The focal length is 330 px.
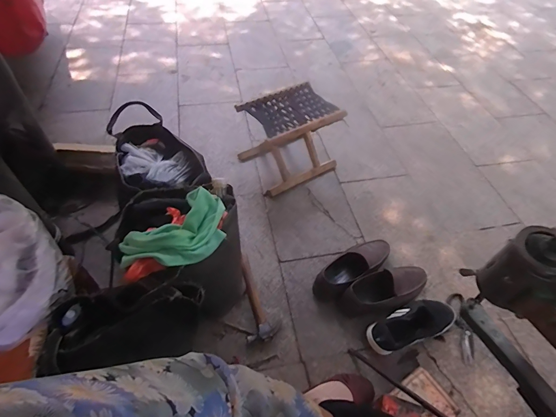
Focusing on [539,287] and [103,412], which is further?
[539,287]

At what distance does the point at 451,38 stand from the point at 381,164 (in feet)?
4.049

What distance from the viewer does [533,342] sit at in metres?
0.874

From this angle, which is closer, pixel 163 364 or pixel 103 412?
pixel 103 412

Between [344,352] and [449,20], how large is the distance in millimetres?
2214

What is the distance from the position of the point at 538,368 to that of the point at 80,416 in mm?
1061

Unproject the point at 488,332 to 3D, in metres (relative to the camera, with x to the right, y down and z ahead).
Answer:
(0.287, 0.168, 0.443)

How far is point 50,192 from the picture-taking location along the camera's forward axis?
1.079 m

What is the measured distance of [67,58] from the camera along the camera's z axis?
1.813 metres

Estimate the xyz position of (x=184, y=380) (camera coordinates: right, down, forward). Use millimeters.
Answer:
(-87, 159, 300)

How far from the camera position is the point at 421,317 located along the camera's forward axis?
81.8 centimetres

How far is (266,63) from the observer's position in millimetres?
1726

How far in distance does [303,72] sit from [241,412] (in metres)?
1.663

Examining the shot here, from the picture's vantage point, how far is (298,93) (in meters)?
1.168

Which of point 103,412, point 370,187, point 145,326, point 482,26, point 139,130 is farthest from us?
point 482,26

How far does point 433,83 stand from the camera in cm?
164.1

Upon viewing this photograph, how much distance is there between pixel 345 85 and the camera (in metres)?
1.630

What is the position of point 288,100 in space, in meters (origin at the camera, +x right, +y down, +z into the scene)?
(0.037, -0.375, 1.131)

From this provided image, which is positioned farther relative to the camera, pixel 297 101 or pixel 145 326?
pixel 297 101

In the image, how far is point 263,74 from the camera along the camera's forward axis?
1.658 m

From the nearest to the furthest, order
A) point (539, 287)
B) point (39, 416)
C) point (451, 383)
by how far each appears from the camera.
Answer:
point (39, 416) < point (539, 287) < point (451, 383)

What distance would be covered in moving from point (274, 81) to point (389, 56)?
0.713 meters

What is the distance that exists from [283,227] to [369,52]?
4.301 ft
